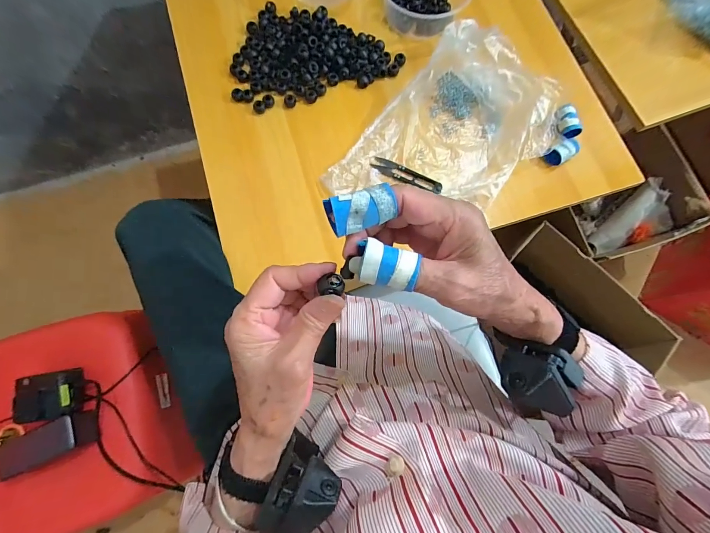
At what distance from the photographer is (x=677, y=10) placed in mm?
534

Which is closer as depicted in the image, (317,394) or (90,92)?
(317,394)

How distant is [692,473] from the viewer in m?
0.192

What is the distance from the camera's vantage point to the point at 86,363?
592mm

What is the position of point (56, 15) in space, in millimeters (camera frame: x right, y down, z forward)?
(-571, -479, 628)

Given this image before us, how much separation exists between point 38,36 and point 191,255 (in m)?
0.660

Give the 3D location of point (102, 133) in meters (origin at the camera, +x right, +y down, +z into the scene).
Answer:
(-0.712, -0.373, 0.925)

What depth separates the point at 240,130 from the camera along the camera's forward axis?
47.5cm

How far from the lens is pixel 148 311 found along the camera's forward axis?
0.401 meters

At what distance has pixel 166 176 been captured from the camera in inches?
41.22

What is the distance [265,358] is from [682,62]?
0.761 metres

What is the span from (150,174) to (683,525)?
4.130ft

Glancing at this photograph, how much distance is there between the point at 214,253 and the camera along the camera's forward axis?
1.398 feet

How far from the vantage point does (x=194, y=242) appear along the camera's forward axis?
0.421 m

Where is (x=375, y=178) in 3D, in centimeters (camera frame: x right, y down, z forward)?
(2.9, -12.2, 45.3)

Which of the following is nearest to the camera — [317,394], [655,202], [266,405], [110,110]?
[266,405]

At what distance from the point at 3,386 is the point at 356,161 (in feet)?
2.358

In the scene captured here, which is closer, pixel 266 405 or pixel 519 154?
pixel 266 405

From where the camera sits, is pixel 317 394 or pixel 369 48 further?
pixel 369 48

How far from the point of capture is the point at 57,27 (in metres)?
0.648

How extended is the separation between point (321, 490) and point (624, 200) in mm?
963

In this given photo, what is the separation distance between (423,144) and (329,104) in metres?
0.152

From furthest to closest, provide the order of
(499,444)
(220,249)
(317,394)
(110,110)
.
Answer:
1. (110,110)
2. (220,249)
3. (317,394)
4. (499,444)
